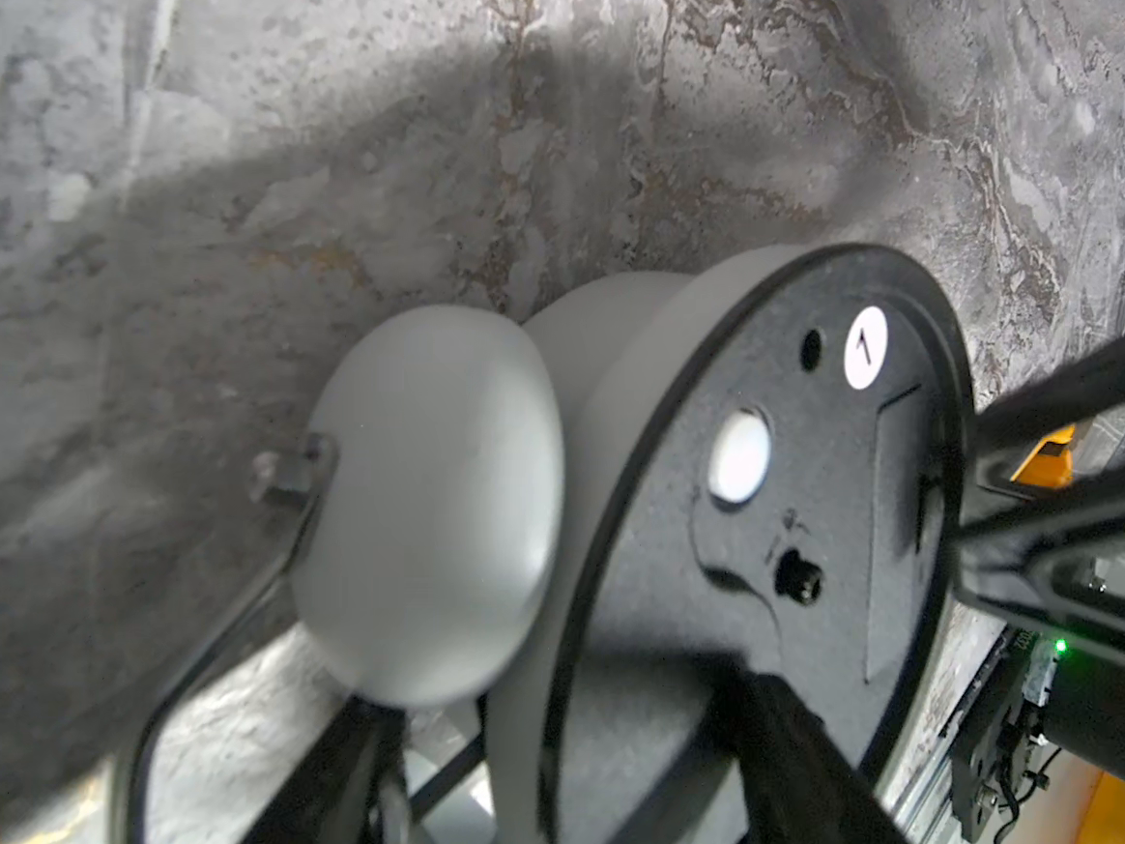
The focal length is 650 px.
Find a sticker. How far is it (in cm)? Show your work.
Location: (866, 348)
Edge pixels: (857, 388), (874, 307)
Apparent size = sqrt((874 - 857)^2 + (388 - 307)^2) = 83 px
Physical size ≈ 1.2 cm
Depth = focal length * physical size / apparent size = 650 * 1.2 / 83 = 9.4 cm
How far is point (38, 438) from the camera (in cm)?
7.9
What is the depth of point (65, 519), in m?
0.082
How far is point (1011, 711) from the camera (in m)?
0.347
